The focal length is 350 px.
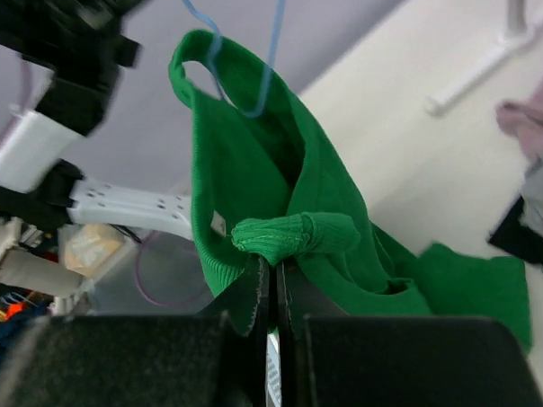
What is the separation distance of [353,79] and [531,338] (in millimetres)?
584

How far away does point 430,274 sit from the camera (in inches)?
18.29

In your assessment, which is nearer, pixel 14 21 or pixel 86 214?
pixel 14 21

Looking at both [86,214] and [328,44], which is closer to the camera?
[86,214]

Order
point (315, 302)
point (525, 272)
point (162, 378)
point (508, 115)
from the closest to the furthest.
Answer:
point (162, 378)
point (315, 302)
point (525, 272)
point (508, 115)

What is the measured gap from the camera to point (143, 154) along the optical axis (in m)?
0.819

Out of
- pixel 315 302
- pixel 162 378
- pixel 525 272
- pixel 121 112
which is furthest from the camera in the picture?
pixel 121 112

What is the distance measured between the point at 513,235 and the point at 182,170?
71.0 centimetres

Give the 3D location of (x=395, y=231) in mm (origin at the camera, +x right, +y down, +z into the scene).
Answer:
(197, 44, 557)

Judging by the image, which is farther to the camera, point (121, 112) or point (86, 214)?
point (121, 112)

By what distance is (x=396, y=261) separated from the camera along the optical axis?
0.495 meters

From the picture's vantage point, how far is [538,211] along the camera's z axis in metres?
0.431

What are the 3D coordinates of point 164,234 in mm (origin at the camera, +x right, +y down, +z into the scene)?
(-263, 75, 865)

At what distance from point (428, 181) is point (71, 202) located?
0.551m

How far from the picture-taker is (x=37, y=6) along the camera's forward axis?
10.95 inches

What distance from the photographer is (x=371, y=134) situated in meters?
0.674

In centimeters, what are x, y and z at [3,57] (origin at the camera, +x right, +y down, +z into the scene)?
(-45.9, -25.1, 60.6)

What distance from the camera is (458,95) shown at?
1.956 feet

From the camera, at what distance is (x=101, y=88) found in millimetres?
338

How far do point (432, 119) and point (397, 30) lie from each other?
28.1cm

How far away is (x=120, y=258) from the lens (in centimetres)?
91.3

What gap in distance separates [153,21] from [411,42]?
0.520 meters

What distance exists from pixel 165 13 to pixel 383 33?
473 millimetres
